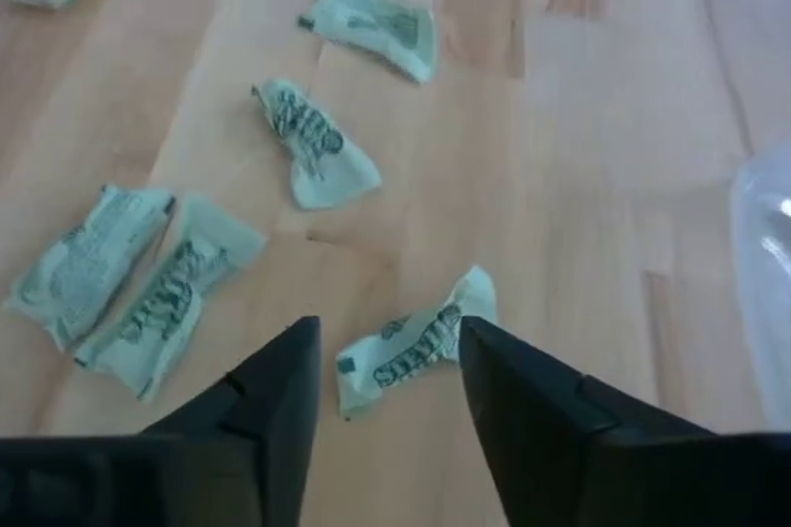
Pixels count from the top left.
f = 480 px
Operator: Tell me the horizontal and vertical moves to align the end effector with the pale green Stevia packet seen at (63, 290).
A: left 9cm / up 0cm
B: right 9cm / up 0cm
Robot: A
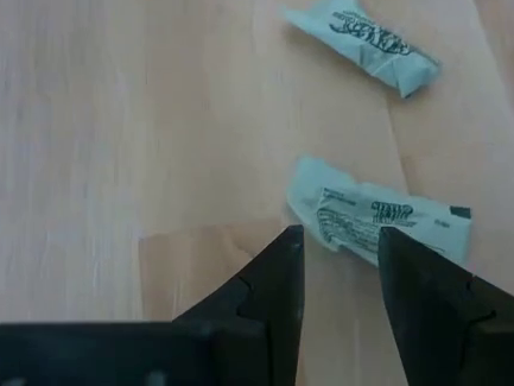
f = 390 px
Operator: Tell me the horizontal and vertical moves to align the end effector with the pale green Stevia packet seen at (335, 21).
A: left 0cm / down 6cm
B: left 0cm / up 6cm
Robot: B
